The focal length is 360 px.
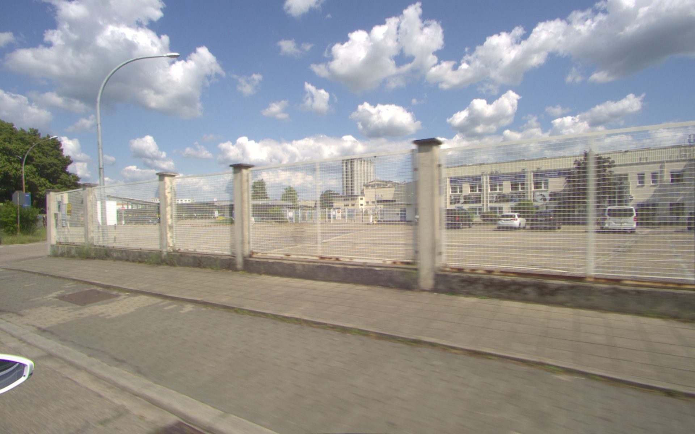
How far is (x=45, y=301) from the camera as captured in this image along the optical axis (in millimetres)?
6685

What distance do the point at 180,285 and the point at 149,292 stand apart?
54cm

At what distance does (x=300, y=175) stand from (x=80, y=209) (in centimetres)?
1014

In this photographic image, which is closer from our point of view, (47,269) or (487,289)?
(487,289)

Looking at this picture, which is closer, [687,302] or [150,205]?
[687,302]

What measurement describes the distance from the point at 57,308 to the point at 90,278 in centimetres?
237

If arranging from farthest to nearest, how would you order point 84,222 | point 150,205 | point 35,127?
point 35,127
point 84,222
point 150,205

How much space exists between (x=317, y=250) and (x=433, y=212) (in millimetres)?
2495

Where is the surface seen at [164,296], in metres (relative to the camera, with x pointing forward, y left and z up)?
(6.45, 3.34, -1.27)

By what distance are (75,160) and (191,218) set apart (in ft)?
176

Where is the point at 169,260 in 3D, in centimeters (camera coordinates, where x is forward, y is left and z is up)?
(946, 474, -93)

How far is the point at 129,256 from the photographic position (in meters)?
10.8

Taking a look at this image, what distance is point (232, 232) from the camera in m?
8.47

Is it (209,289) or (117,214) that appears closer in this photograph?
(209,289)

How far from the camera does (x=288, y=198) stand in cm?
749

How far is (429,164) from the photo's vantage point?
5747mm

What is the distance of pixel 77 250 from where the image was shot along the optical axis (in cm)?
1259

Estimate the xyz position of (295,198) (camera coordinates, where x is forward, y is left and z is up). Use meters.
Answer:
(7.29, 1.08, 0.50)

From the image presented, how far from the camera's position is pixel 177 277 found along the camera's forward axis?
26.2 ft

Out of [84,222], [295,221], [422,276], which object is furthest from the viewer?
[84,222]

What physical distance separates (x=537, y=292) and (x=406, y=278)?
1.92m

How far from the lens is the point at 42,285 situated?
8026 millimetres

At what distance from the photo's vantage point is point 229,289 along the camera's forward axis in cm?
657
